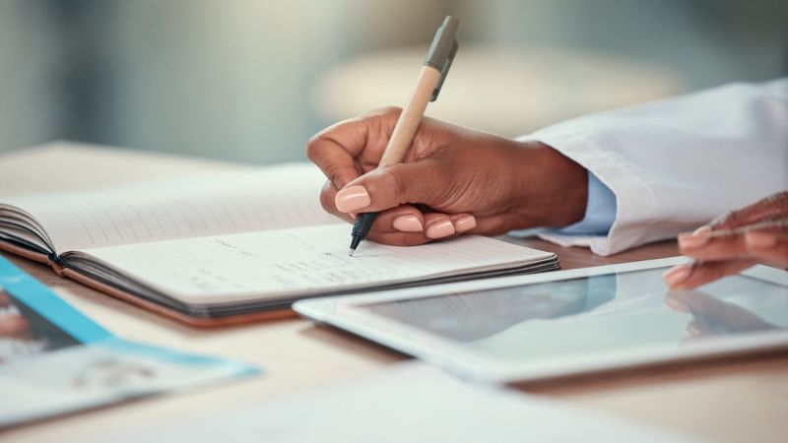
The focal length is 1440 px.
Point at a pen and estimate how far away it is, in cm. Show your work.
Pixel: (415, 110)
Opposite edges: (348, 254), (456, 20)
Span in the image = √((456 - 348)² + (254 - 20)²) = 258 px
Physical span ≈ 12.5 cm
Depth = focal length × physical span / span in the image = 1440 × 12.5 / 258 = 69.8 cm
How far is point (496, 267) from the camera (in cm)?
61.8
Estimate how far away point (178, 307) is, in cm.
55.8
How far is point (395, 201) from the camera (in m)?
0.662
